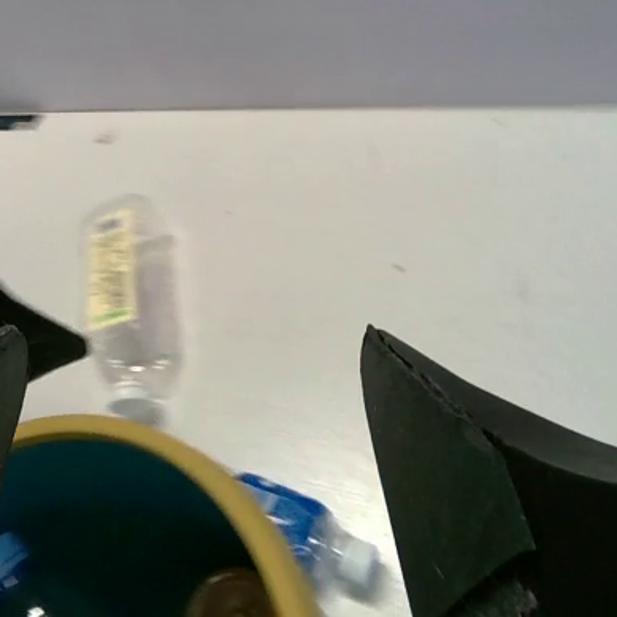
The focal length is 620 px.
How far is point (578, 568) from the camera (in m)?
0.061
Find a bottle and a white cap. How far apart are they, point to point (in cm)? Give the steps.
Bottle: at (132, 324), depth ≈ 57.3 cm
White cap: at (357, 562), depth ≈ 45.8 cm
Gap across the image ≈ 24.8 cm
Depth gap = 57.3 - 45.8 = 11.5 cm
Total distance = √(gap across the image² + depth gap²) = √(24.8² + 11.5²) = 27.3 cm
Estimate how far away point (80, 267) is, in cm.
74.5
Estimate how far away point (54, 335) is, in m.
0.397
